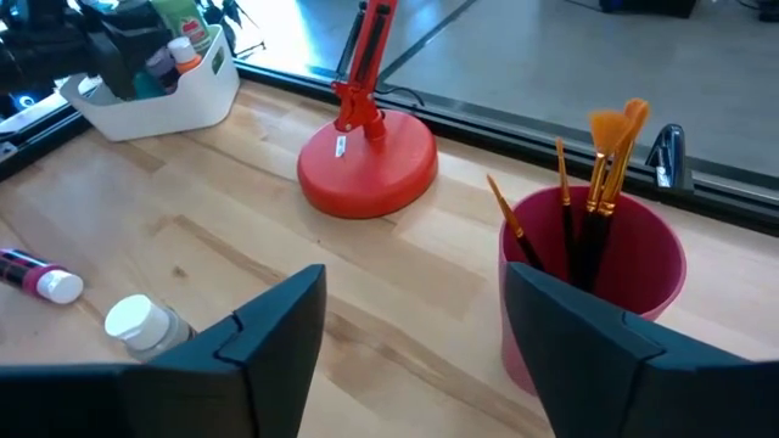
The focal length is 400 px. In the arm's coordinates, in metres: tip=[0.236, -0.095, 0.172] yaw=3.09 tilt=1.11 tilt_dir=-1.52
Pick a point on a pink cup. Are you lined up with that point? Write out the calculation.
Pink cup: at (639, 281)
Going straight down, the gripper lands: below the image
Error right in the image ≈ 0.097 m
Error up in the image ≈ 0.047 m
Image right, in the arm's axes = (cos(yaw), sin(yaw)) = (cos(3.09), sin(3.09)) = (-0.999, 0.052)
Image up, in the arm's axes = (-sin(yaw), cos(yaw)) = (-0.052, -0.999)
Move = error right × image right + error up × image up = 0.097 × (-0.999, 0.052) + 0.047 × (-0.052, -0.999) = (-0.099, -0.042) m
Goal = tip + move = (0.236, -0.095) + (-0.099, -0.042) = (0.137, -0.137) m
Length of the move = √((-0.099)² + (-0.042)²) = 0.108 m
Lined up (within 0.02 m)? 0.108 ≥ 0.02, so no
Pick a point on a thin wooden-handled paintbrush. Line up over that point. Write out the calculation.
Thin wooden-handled paintbrush: at (513, 223)
Going straight down, the gripper lands: below the image
Error right in the image ≈ 0.038 m
Error up in the image ≈ 0.064 m
Image right, in the arm's axes = (cos(yaw), sin(yaw)) = (cos(3.09), sin(3.09)) = (-0.999, 0.052)
Image up, in the arm's axes = (-sin(yaw), cos(yaw)) = (-0.052, -0.999)
Move = error right × image right + error up × image up = 0.038 × (-0.999, 0.052) + 0.064 × (-0.052, -0.999) = (-0.041, -0.062) m
Goal = tip + move = (0.236, -0.095) + (-0.041, -0.062) = (0.195, -0.157) m
Length of the move = √((-0.041)² + (-0.062)²) = 0.074 m
Already lined up (within 0.02 m)? 0.074 ≥ 0.02, so no
